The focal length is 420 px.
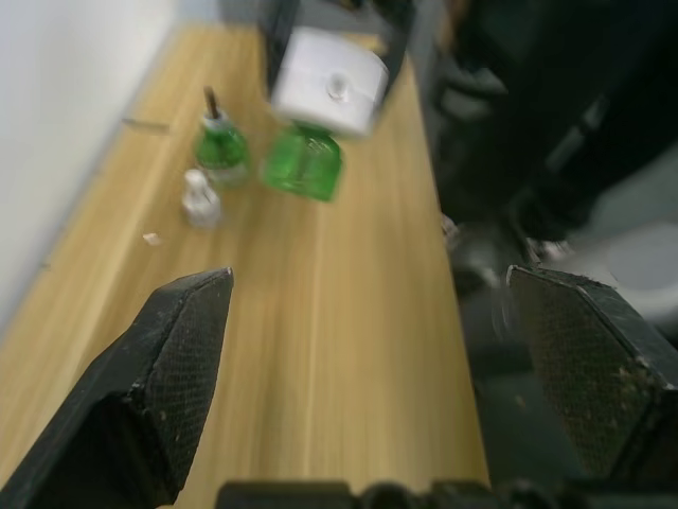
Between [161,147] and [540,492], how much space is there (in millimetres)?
390

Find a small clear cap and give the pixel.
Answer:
[198, 196]

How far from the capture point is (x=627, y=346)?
64 millimetres

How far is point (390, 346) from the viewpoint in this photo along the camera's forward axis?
0.926 feet

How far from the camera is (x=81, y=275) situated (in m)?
0.283

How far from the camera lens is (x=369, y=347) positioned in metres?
0.280

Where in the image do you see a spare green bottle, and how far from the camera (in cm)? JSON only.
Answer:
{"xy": [219, 147], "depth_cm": 31.9}

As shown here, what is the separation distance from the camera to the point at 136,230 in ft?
1.017

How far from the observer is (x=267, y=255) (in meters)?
0.308

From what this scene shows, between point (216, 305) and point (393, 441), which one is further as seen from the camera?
point (393, 441)

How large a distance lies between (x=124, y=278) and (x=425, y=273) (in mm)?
217

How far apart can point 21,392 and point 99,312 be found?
0.058 m

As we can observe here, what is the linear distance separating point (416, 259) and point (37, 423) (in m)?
0.263

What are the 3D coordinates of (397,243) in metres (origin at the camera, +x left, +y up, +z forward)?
(-0.050, 0.008, 0.334)

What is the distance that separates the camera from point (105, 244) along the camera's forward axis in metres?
0.300

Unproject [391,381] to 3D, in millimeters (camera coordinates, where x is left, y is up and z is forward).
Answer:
(-36, -82, 269)

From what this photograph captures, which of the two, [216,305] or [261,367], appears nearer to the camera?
[216,305]

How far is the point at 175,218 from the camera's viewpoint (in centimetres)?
32.0

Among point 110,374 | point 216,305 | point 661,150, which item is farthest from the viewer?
point 661,150
